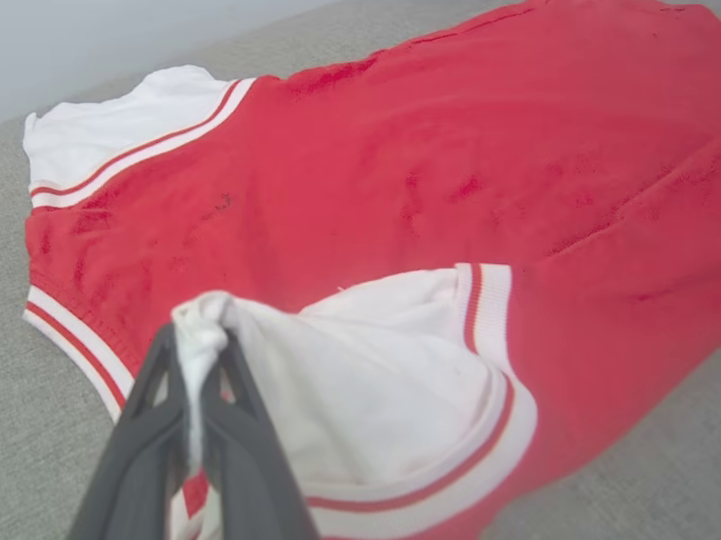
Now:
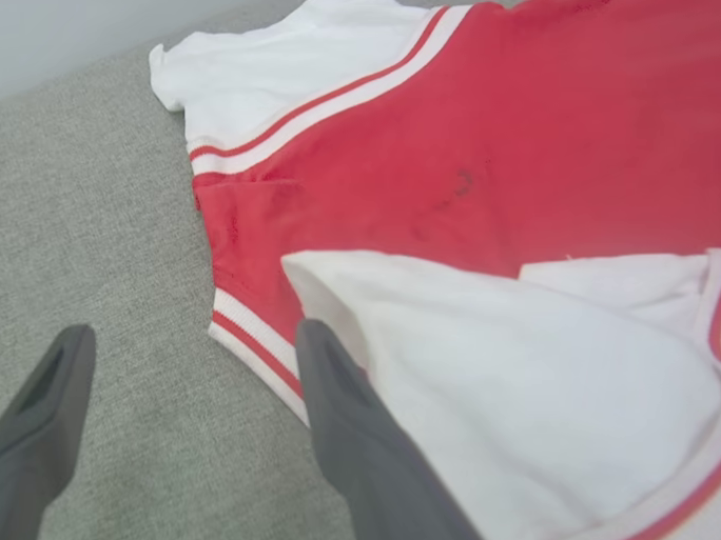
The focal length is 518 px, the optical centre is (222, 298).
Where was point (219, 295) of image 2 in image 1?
[32, 290]
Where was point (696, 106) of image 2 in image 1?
[410, 142]
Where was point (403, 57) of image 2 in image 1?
[206, 118]
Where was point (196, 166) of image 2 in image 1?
[34, 202]
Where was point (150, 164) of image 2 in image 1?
[10, 204]
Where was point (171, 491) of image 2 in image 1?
out of view
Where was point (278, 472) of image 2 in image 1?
[63, 410]
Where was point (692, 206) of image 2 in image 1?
[387, 213]
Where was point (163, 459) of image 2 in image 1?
out of view
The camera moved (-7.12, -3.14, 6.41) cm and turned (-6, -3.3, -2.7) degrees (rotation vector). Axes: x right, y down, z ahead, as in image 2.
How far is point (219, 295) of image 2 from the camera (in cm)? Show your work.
Same point in image 1: (32, 290)
Lens distortion: small
Without the rotation = (32, 290) rotated by (6, 3.3, 2.7) degrees = (66, 228)
Shift in x = 66 − 219 = -153 px
Pixels from centre = 66 − 222 = -156 px
Depth = (focal length × move right − pixels from centre × move ahead) / shift = (518 × (-7.12) − (-156) × 6.41) / (-153) = (-3688.16 − (-999.96)) / (-153) = -2688.2 / (-153) = 17.6 cm
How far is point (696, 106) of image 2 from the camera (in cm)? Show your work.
Same point in image 1: (410, 142)
Lens distortion: too large to triangulate
Depth by eye ≈ 20.7 cm
